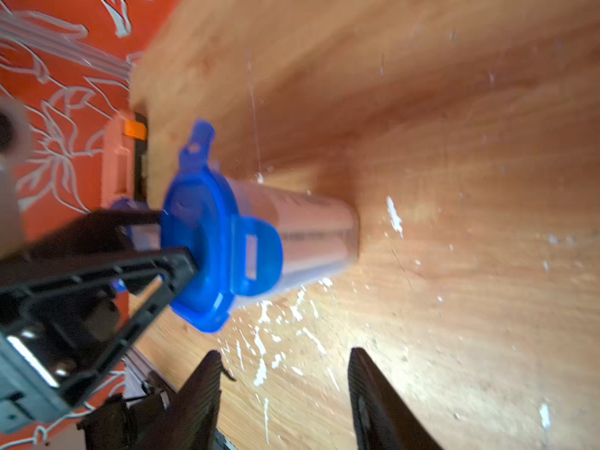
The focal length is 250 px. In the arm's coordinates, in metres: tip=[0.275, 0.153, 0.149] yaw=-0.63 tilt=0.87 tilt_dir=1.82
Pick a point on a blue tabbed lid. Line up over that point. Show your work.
Blue tabbed lid: at (200, 241)
Spot straight below the gripper: (408, 295)
Offset right in the image ≈ -0.061 m
Offset up in the image ≈ 0.041 m
Image right, in the arm's axes = (cos(yaw), sin(yaw)) = (cos(-0.63), sin(-0.63)) = (0.808, -0.589)
Image up, in the arm's axes = (-sin(yaw), cos(yaw)) = (0.589, 0.808)
Move = offset right * image right + offset up * image up = -0.061 * (0.808, -0.589) + 0.041 * (0.589, 0.808) = (-0.025, 0.069) m
Goal = tip + move = (0.275, 0.153) + (-0.025, 0.069) = (0.250, 0.222) m
Length of the move = sqrt((-0.025)^2 + 0.069^2) = 0.073 m
Already lined up (within 0.02 m)? 0.073 >= 0.02, so no
